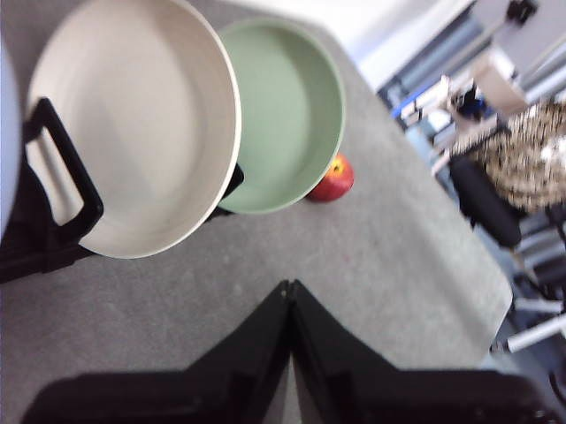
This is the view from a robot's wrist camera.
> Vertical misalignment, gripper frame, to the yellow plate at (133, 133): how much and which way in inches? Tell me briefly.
0.6 in up in the wrist view.
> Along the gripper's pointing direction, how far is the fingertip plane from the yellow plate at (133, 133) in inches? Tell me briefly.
About 8.7 in, forward only.
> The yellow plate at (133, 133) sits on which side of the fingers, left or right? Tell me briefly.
Left, no doubt.
